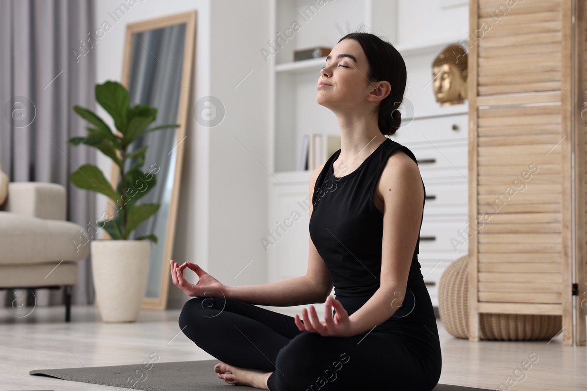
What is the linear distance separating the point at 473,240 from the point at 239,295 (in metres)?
1.71

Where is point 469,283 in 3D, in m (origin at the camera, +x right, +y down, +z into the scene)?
(0.72, 0.36, 3.57)

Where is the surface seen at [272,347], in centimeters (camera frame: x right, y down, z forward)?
(-5, 34, 194)

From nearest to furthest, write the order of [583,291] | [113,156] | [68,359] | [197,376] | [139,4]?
[197,376], [68,359], [583,291], [113,156], [139,4]

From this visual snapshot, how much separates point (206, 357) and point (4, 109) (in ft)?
10.9

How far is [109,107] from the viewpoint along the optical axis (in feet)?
14.9

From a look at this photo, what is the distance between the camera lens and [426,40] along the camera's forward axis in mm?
4893

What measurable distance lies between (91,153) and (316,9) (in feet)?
5.97

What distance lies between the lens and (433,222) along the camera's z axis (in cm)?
448

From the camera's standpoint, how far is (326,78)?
1.92 meters

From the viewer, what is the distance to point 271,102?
5.58m

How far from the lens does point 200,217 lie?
5330 millimetres

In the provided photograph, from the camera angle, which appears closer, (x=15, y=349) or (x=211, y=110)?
(x=15, y=349)

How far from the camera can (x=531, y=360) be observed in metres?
2.78

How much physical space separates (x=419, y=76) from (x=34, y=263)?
2.40 metres

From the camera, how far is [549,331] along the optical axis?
3553mm

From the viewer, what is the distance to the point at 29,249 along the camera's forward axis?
4.13 metres

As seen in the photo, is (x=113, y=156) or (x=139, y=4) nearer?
(x=113, y=156)

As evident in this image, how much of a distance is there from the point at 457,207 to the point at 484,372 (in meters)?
1.98

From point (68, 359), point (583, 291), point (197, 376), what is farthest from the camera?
point (583, 291)

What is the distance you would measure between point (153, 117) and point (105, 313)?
3.52ft

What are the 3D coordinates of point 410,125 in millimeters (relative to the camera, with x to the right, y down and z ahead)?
(617, -369, 4615)

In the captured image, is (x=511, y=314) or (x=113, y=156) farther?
(x=113, y=156)
